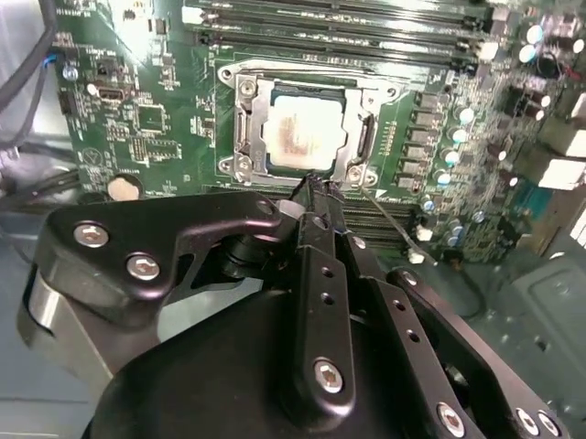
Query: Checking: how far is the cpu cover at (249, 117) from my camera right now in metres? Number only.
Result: 0.209
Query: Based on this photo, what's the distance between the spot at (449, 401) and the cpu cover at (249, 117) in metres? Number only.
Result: 0.178
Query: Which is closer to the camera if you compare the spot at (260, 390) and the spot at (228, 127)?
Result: spot at (260, 390)
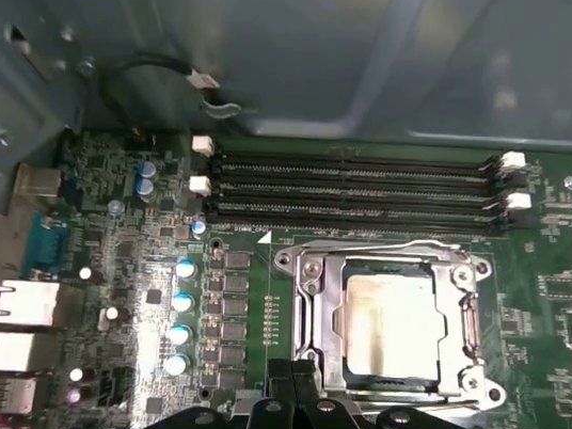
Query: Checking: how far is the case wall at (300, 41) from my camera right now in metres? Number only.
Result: 0.155
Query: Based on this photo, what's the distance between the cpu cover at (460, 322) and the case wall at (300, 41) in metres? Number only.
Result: 0.138
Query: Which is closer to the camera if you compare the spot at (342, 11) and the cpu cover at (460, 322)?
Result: spot at (342, 11)
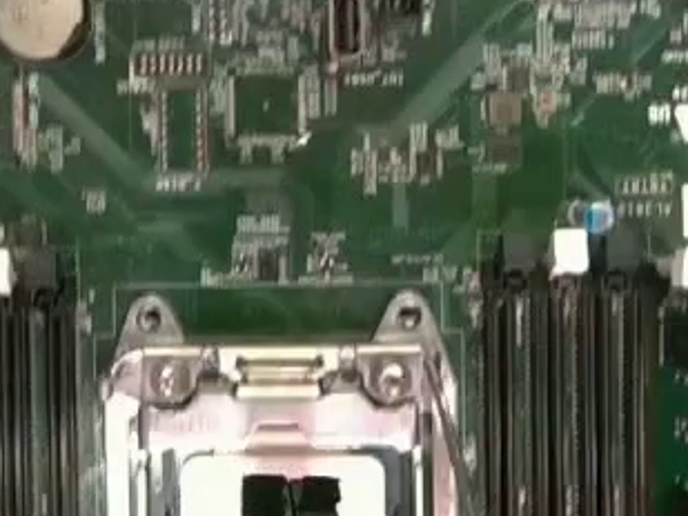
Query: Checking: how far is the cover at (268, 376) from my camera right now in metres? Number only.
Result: 0.188
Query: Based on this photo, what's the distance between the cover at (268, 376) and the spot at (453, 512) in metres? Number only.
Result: 0.050
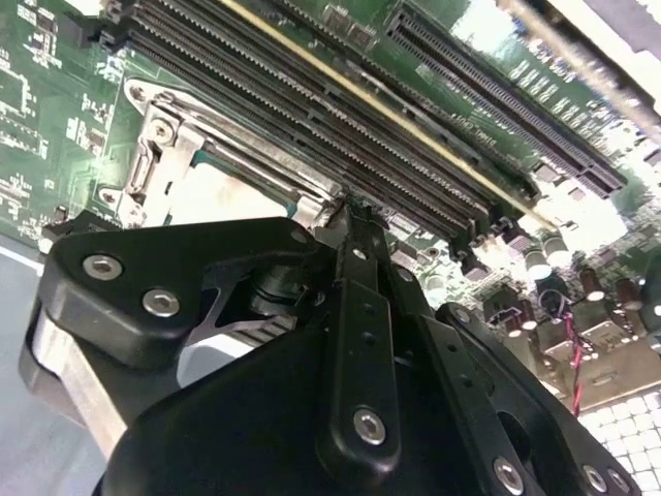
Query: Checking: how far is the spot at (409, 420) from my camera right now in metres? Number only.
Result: 0.076
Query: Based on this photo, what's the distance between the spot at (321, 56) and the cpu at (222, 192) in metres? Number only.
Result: 0.063
